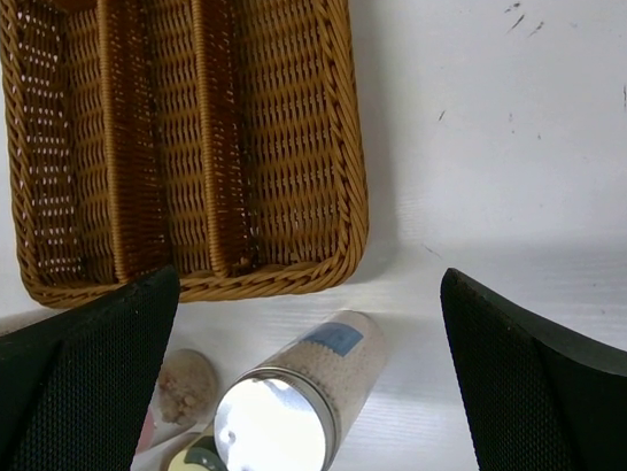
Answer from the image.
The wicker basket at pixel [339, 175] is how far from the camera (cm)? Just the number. 28
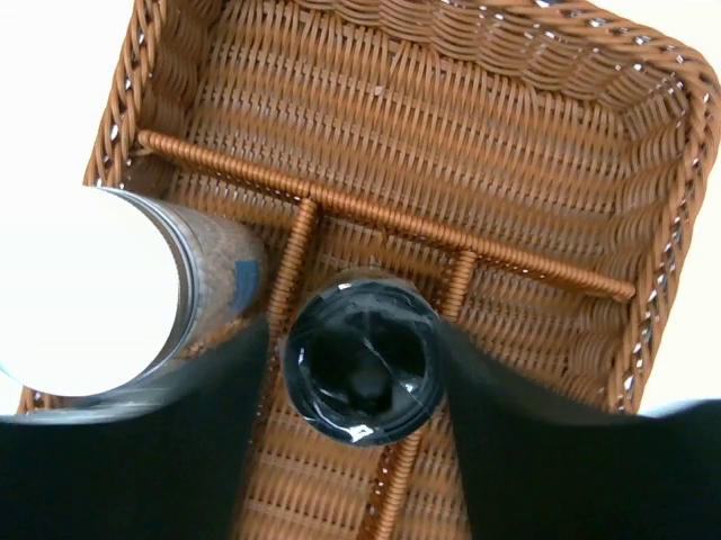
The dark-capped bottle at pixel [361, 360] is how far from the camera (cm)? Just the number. 15
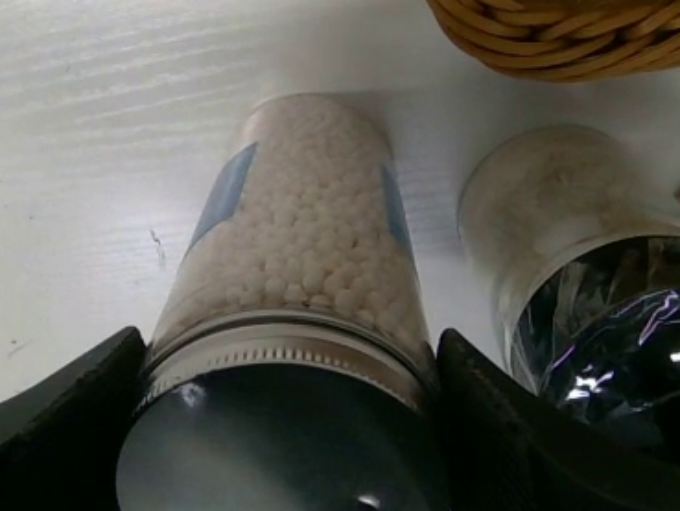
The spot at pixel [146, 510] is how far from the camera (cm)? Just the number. 12
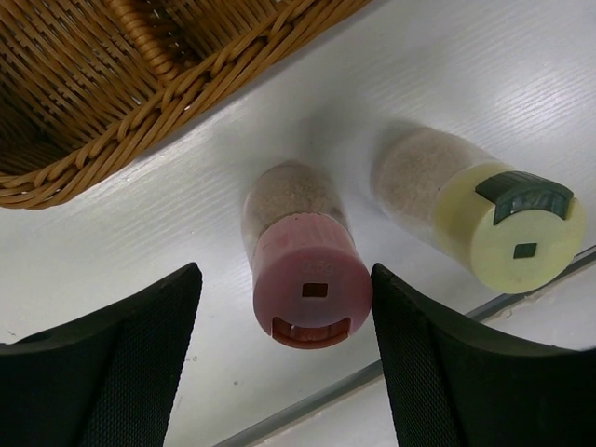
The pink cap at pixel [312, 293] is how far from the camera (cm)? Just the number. 14
